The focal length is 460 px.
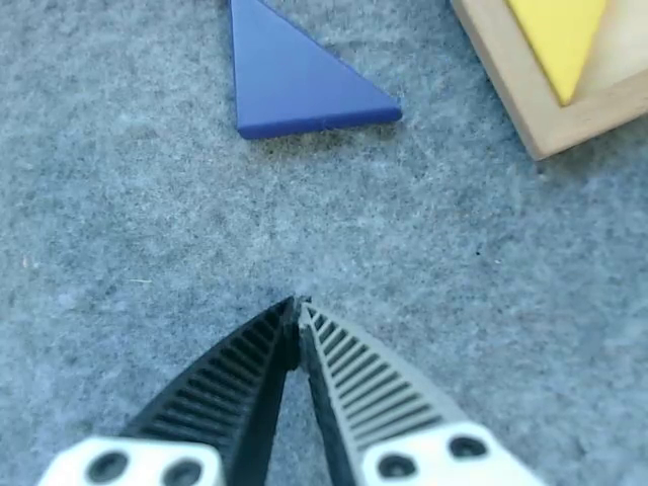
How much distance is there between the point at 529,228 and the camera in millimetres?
124

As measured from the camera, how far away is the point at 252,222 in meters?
0.139

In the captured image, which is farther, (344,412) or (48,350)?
(48,350)

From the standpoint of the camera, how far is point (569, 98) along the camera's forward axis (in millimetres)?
114

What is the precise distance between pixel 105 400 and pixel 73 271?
4.2 centimetres

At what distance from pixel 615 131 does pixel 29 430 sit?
197mm

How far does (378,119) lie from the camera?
0.418 feet

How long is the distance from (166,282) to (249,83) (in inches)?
2.58

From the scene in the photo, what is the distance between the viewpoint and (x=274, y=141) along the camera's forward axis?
13.9 centimetres

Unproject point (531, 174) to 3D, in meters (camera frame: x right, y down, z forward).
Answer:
(0.056, -0.018, 0.125)

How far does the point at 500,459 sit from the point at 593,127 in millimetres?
85

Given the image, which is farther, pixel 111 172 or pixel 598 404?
pixel 111 172

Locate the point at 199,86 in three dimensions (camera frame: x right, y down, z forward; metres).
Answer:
(-0.040, -0.049, 0.145)

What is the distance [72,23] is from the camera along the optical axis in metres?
0.154

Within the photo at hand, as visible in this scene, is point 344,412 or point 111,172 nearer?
point 344,412

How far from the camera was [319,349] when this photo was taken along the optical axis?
10.5 cm

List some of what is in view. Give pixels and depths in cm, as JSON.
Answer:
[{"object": "dark blue triangle", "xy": [294, 82], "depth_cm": 12.9}]

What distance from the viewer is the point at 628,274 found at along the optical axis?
11.9cm
